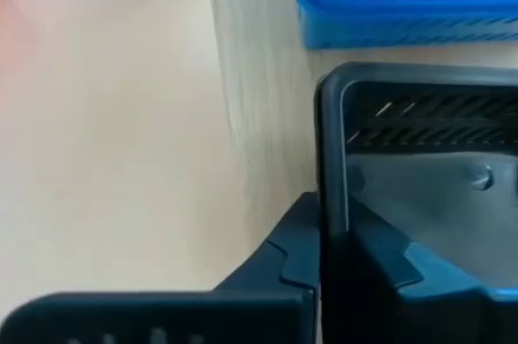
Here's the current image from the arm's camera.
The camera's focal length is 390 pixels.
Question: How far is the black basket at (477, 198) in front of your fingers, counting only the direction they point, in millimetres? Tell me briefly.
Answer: About 53 millimetres along the axis.

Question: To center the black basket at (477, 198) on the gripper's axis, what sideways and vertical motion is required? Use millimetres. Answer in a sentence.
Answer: To line the gripper up with the black basket at (477, 198) in its own frame, it should move 67 millimetres to the right and 22 millimetres down.

